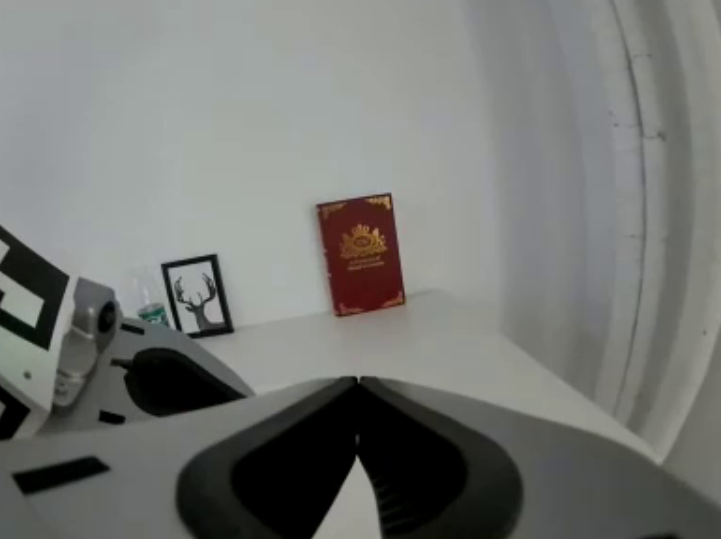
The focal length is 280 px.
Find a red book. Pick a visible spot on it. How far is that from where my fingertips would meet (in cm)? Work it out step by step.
Where the fingertips would meet: pixel (349, 374), depth ≈ 10.7 cm
Red book: pixel (358, 236), depth ≈ 65.5 cm
Ahead = object depth - fingertip depth = 65.5 - 10.7 = 54.8 cm
Right of the fingertips ≈ -1.3 cm
Down from the fingertips ≈ -6.6 cm
Straight-line distance = √(ahead² + right² + down²) = √(54.8² + (-1.3)² + (-6.6)²) = 55.2 cm
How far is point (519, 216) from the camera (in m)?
0.759
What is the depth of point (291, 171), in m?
0.657
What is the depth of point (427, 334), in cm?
53.2
